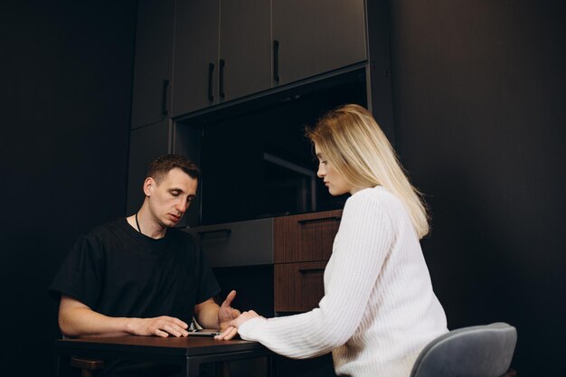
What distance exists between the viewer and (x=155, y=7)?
10.1 ft

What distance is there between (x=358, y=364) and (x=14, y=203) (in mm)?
1967

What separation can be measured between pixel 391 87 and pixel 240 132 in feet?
2.76

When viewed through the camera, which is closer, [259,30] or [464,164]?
[464,164]

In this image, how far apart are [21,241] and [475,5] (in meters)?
2.30

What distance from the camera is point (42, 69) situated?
2646mm

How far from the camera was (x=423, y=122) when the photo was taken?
221 centimetres

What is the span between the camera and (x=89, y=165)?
2779 millimetres

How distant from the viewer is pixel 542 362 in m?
1.77

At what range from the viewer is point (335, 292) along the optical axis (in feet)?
3.61

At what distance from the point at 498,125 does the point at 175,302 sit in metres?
1.43

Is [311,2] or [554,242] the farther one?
[311,2]

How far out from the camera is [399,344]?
1106mm

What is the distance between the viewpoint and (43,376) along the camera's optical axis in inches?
95.8

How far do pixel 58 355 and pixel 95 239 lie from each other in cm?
65

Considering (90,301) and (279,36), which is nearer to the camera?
(90,301)

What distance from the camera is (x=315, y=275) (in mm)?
2125

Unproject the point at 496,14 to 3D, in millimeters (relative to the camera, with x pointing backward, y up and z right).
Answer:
(-2074, 702, 865)

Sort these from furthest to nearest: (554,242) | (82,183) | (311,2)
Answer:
(82,183)
(311,2)
(554,242)

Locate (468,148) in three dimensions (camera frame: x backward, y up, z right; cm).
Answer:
(-206, 16, 75)

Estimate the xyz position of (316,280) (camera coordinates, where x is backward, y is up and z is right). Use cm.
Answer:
(-211, -38, 14)

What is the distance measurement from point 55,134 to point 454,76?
197cm

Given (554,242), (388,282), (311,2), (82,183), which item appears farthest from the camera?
(82,183)
